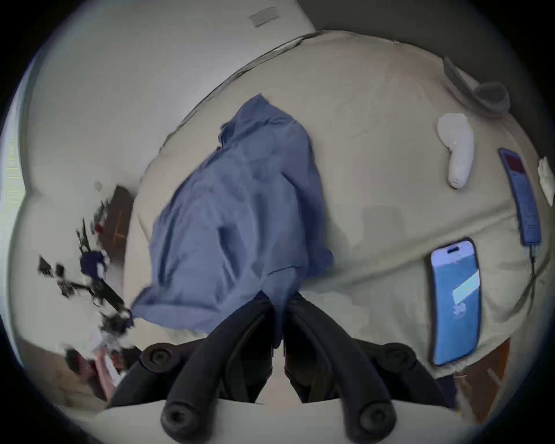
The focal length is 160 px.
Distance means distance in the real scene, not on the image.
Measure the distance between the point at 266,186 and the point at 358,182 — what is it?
144 millimetres

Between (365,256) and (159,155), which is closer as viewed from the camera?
(365,256)

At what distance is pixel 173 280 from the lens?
14.22 inches

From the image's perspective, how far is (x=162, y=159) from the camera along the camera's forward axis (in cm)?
90.4

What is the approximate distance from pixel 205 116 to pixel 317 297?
0.904 metres

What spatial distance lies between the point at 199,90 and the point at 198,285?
4.142 ft

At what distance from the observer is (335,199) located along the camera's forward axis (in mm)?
225

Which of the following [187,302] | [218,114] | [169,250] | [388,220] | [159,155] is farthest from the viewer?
[159,155]

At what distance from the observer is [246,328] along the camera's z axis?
0.205 feet

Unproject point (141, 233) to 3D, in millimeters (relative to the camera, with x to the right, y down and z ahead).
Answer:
(-731, 59, 690)

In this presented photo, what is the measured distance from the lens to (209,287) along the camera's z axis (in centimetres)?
28.4

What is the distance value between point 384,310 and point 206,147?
2.071ft

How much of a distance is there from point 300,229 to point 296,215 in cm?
2.0

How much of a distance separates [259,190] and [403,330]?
0.955 feet

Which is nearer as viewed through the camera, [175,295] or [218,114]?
[175,295]

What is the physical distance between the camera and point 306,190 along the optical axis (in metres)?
0.232

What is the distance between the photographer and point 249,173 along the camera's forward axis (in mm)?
307

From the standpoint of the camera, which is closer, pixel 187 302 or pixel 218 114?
pixel 187 302

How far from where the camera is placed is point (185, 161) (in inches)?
23.06

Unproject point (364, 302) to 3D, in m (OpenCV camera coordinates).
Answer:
(0.105, 0.097, 0.165)

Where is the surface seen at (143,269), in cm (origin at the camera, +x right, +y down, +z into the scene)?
(-60.4, 21.4, 56.2)

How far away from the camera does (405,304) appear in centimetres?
13.9

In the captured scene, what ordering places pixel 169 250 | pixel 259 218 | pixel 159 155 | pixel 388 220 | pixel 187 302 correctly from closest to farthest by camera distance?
1. pixel 388 220
2. pixel 259 218
3. pixel 187 302
4. pixel 169 250
5. pixel 159 155
